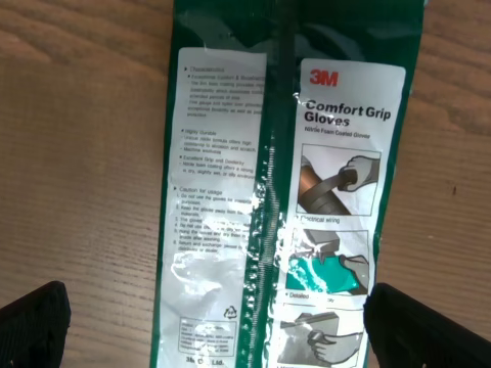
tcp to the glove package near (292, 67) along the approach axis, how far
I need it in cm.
Still 11.9 centimeters.
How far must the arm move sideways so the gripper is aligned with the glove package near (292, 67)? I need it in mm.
Close to 43 millimeters to the right.
